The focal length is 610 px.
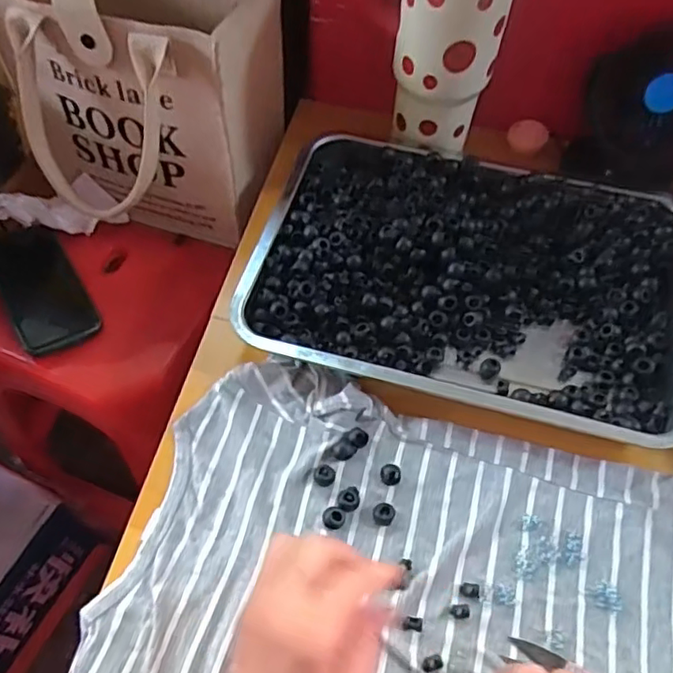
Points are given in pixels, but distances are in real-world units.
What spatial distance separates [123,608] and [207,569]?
5.9cm

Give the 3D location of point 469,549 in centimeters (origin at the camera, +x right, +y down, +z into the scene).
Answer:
(9.0, 14.6, 40.4)

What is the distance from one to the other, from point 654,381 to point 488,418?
0.127 meters

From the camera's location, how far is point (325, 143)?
0.578 metres

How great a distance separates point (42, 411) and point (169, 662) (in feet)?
1.871

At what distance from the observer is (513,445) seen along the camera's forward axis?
1.472ft

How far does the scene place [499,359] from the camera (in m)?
0.486

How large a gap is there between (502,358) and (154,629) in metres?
0.328

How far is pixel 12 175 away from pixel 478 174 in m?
0.480

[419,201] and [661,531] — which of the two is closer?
[661,531]

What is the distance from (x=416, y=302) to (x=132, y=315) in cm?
29.3

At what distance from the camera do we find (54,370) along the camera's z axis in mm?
579

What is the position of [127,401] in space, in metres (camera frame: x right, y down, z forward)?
(-0.204, 0.065, 0.574)

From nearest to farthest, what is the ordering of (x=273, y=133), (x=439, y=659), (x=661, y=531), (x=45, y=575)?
(x=439, y=659), (x=661, y=531), (x=273, y=133), (x=45, y=575)

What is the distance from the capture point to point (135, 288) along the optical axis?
0.640 metres

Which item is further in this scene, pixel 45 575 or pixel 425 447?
pixel 45 575

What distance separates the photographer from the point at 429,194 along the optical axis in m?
0.536

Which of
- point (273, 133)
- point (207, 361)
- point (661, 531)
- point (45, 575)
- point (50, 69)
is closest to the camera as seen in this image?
point (661, 531)

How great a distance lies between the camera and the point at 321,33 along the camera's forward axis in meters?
0.626

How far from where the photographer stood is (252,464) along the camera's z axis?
431mm

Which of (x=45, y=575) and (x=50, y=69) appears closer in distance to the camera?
(x=50, y=69)

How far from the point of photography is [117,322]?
1.992 feet

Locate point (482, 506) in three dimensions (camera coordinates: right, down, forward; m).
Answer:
(0.102, 0.121, 0.422)
